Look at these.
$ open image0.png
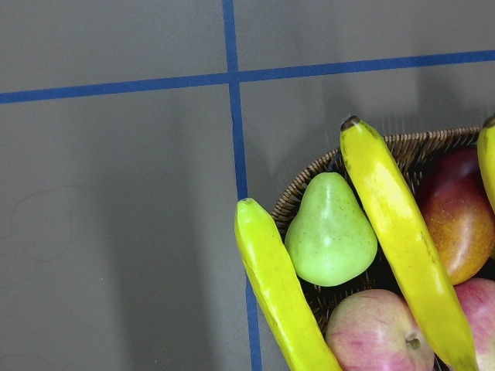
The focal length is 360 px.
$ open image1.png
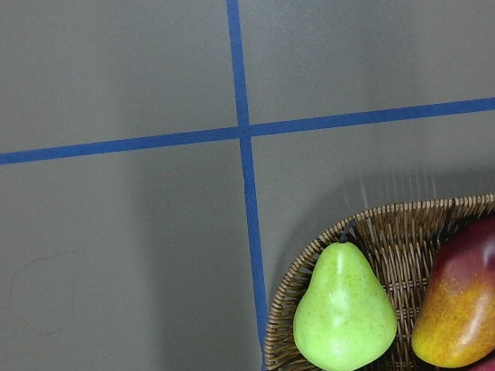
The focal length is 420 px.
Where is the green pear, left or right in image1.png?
Right
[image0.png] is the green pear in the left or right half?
Right
